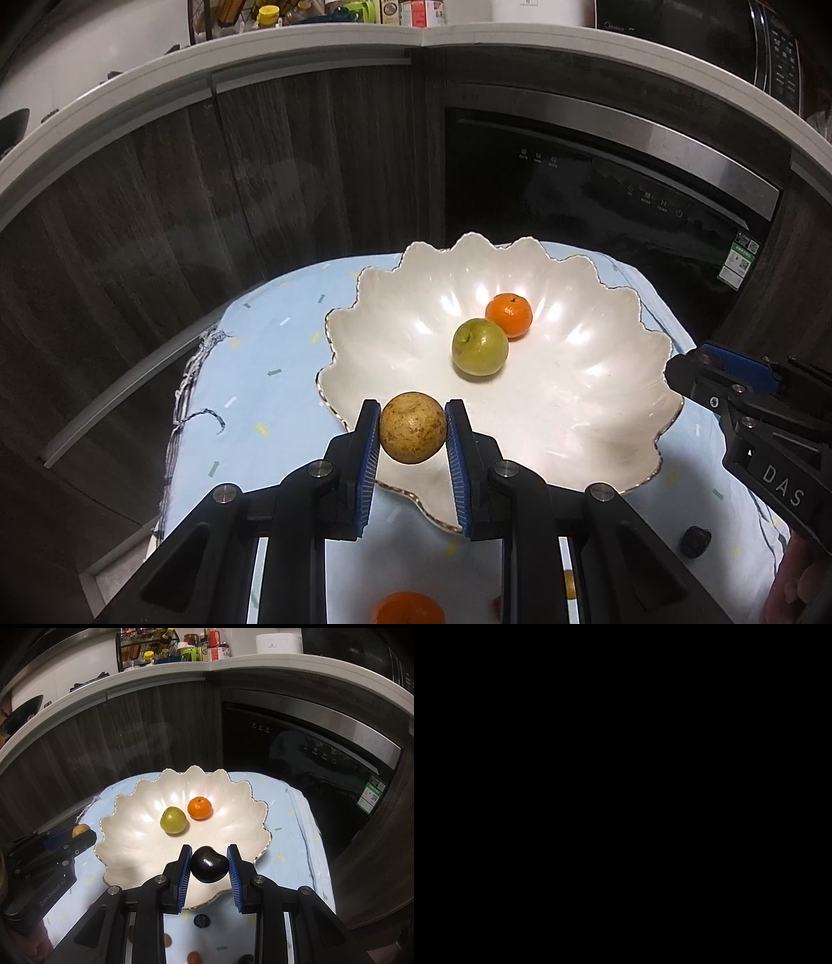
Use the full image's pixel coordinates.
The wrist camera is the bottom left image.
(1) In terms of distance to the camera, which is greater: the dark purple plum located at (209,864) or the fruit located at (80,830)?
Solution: The fruit.
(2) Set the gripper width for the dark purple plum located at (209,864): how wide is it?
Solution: Roughly 2.8 cm.
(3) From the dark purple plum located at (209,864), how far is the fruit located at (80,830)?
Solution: Roughly 15.1 cm.
